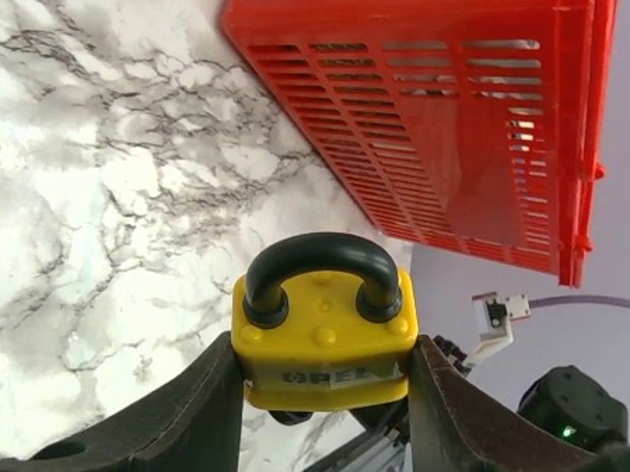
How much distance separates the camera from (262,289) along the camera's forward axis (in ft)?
0.38

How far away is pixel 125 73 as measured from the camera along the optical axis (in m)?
0.32

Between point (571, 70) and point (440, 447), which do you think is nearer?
point (440, 447)

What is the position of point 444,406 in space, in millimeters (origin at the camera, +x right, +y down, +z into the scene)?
(22, 29, 89)

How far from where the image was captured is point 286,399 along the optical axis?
13.7 cm

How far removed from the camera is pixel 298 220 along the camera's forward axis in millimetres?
506

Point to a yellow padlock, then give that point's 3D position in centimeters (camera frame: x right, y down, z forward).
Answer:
[322,331], at (0.2, 2.2, 12.4)

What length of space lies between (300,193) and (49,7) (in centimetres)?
26.6

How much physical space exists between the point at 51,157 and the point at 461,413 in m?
0.25

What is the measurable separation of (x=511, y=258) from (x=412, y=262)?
0.28 meters

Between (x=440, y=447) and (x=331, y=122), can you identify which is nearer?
(x=440, y=447)

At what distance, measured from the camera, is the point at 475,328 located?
0.81 metres

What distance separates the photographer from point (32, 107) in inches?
10.53

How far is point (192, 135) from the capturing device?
368 millimetres

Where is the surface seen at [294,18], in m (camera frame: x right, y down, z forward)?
(-0.012, -0.129, 0.338)

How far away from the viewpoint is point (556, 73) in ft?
0.90

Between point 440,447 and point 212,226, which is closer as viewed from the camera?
point 440,447

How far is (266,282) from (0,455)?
0.23 metres
